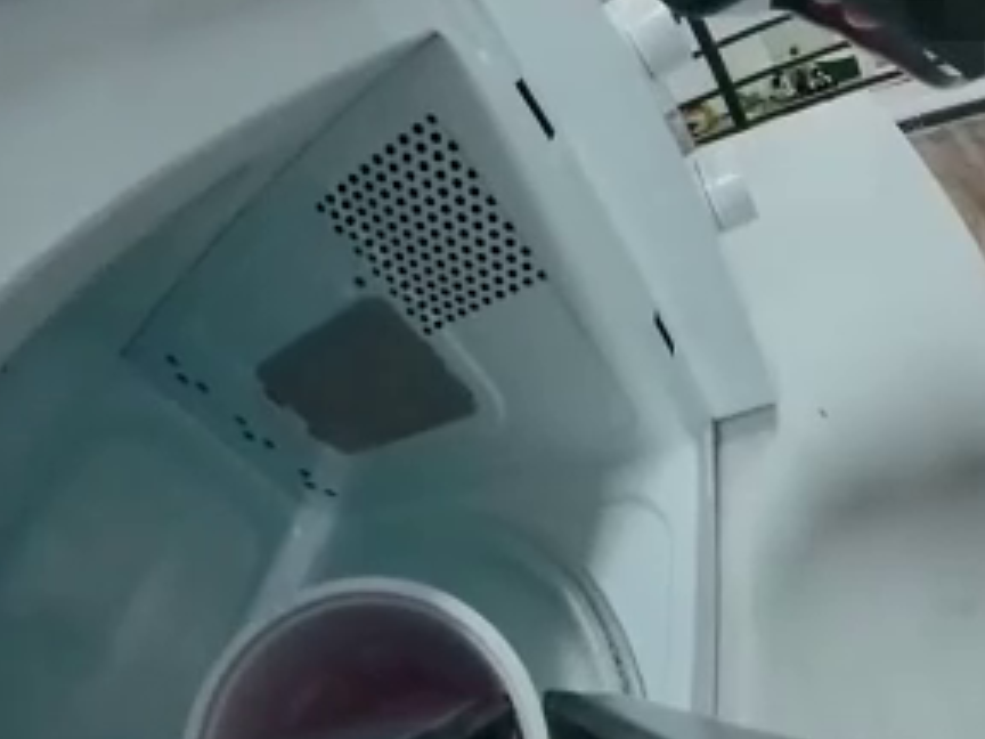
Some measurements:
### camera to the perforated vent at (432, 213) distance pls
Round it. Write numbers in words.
Sixteen centimetres.

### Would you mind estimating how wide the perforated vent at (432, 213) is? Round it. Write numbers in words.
Six centimetres.

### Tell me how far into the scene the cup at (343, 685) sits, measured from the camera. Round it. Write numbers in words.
Twelve centimetres.

